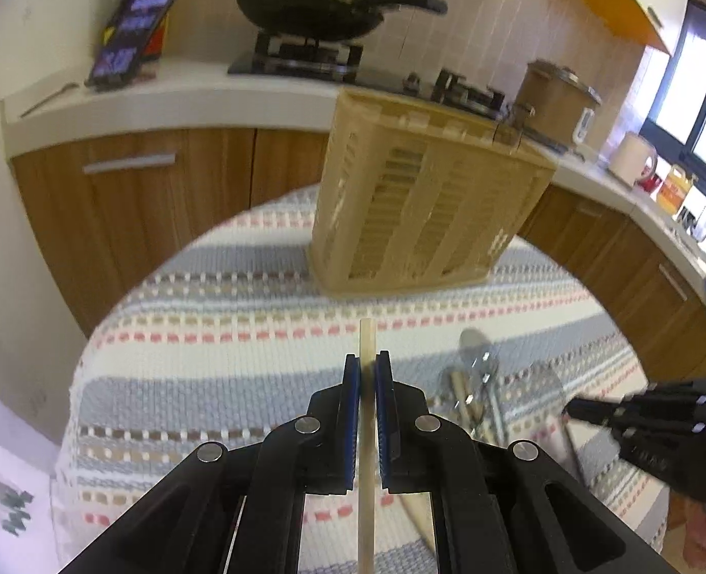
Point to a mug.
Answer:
(632, 158)

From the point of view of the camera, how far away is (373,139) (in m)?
0.155

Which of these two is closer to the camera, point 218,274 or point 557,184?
point 218,274

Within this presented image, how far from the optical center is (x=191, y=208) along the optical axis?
0.396m

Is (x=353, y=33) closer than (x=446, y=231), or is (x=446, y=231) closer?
(x=446, y=231)

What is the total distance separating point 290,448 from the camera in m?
0.069

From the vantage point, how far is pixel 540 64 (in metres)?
0.649

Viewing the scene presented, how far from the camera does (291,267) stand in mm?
264

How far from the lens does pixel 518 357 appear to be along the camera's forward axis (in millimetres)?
250

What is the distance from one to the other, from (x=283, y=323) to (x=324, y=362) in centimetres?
4.2

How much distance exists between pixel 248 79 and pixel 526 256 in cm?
43.5

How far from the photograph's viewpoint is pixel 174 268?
231mm

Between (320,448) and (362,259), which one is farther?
(362,259)

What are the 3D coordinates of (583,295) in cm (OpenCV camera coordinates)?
(32.1, 1.1, 35.2)

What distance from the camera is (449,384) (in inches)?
8.60

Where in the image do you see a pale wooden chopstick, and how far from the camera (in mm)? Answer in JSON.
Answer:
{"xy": [367, 459], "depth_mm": 112}

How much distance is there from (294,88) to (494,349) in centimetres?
35.6

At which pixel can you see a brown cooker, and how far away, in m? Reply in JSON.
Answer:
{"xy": [558, 97], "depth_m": 0.651}

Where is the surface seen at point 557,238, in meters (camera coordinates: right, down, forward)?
(0.538, -0.129, 0.693)

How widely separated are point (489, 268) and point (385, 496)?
0.237m

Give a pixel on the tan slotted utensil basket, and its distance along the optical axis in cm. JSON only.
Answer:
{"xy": [421, 209], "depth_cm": 20.2}

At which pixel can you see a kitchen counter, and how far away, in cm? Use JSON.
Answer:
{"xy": [191, 102], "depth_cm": 28.0}
